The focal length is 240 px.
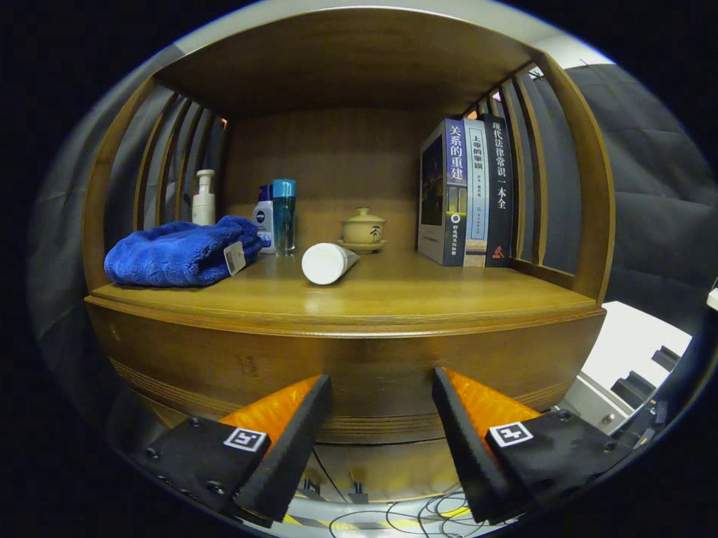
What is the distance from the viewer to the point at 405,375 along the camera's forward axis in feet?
0.482

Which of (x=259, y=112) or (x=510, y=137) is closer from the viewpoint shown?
(x=510, y=137)

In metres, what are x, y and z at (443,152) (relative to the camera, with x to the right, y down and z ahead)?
(0.116, -0.191, 0.296)

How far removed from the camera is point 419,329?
145mm

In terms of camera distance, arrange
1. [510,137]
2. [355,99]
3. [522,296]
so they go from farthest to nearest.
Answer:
[355,99] > [510,137] > [522,296]

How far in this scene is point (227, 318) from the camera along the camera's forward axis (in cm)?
14.9

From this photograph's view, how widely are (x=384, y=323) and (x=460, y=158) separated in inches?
11.04

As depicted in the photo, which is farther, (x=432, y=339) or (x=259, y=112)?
(x=259, y=112)

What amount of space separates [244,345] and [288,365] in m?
0.034

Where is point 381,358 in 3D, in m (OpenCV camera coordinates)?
(0.014, 0.064, 0.144)

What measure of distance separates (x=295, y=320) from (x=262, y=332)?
24mm

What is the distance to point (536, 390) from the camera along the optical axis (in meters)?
0.155

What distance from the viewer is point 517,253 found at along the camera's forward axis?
0.292 m

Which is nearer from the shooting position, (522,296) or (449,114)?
(522,296)

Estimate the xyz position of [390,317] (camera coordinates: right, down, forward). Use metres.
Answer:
(0.020, 0.035, 0.150)

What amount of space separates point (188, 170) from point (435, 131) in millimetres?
444

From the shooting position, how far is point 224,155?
0.452m

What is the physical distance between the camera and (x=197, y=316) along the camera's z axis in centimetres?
15.0

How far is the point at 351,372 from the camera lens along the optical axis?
147 mm

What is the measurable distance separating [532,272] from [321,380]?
27.9 cm

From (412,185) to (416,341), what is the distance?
427mm

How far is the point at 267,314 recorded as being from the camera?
6.02 inches

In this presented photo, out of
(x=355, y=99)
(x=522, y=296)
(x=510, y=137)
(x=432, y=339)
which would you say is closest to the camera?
(x=432, y=339)
